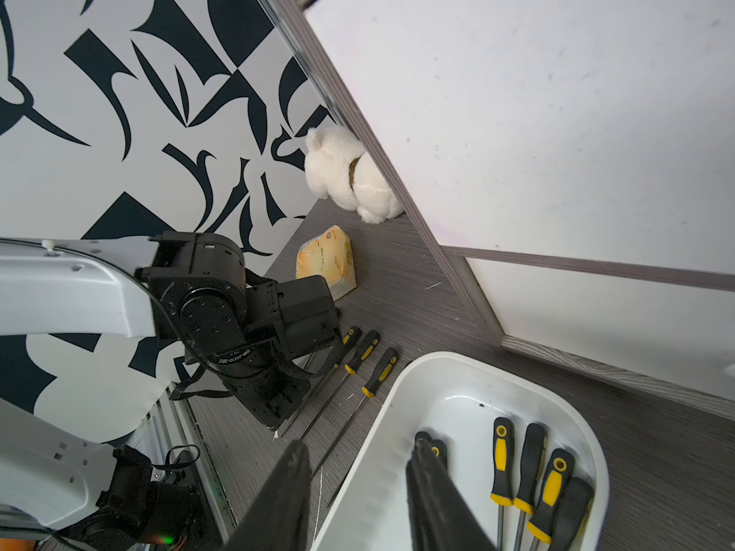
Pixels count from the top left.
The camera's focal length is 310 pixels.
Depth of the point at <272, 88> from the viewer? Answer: ~0.697m.
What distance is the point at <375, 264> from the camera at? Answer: ~0.510m.
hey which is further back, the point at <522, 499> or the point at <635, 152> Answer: The point at <522, 499>.
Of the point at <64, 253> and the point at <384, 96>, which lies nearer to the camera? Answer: The point at <384, 96>.
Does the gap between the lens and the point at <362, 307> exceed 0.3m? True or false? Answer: True.
